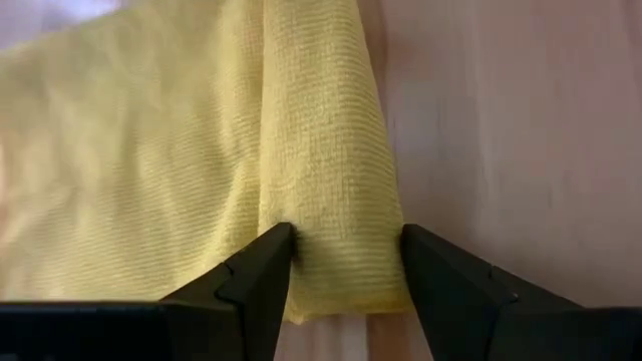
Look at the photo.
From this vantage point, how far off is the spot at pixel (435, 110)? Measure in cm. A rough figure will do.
The camera is 11 cm from the spot at pixel (435, 110).
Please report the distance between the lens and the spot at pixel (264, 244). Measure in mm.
Roughly 86 mm from the viewpoint.
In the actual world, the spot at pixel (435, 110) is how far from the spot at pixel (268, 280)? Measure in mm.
approx 80 mm
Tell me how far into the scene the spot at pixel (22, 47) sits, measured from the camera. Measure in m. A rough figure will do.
Looks like 0.16 m.
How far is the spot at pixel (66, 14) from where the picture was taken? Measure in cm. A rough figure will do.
Close to 16 cm.
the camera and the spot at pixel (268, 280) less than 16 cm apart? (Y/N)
Y
